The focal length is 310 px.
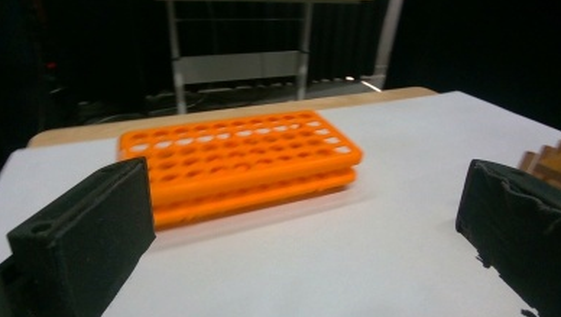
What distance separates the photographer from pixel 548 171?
0.262m

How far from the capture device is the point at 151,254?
26.2cm

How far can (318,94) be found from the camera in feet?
7.787

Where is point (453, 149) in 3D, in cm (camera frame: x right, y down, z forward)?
(25.2, -1.3, 46.0)

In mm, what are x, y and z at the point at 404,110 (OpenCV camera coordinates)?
(226, -87, 577)

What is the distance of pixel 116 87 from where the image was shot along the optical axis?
166.3 cm

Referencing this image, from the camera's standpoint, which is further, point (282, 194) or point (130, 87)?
point (130, 87)

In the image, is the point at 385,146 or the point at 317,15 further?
the point at 317,15

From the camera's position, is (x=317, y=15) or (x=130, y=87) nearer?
(x=130, y=87)

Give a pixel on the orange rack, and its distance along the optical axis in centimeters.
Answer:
[239, 161], 30.8 centimeters

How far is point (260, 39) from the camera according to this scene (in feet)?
6.965

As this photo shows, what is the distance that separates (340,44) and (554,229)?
2.639m

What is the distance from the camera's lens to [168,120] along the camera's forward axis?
1.721 feet

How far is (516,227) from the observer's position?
0.071 m

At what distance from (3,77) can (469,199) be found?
1.471 m

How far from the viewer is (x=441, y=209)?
34.1cm

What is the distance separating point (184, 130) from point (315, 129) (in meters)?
0.155

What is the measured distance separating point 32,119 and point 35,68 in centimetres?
19.8
